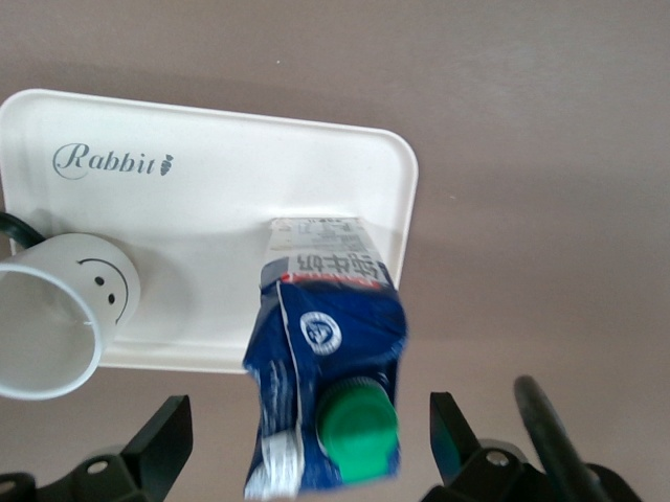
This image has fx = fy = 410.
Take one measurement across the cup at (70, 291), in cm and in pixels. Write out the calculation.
True size ≈ 11.3 cm
Edges: (70, 234), (70, 391)
Apparent size = 391 - 234 = 157 px
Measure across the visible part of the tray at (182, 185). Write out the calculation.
True size ≈ 22.1 cm
Edges: (182, 369), (212, 111)
Apparent size = √((212 - 182)² + (369 - 111)²) = 260 px
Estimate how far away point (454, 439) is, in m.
0.115
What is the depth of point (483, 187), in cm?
34.2
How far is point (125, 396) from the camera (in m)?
0.369
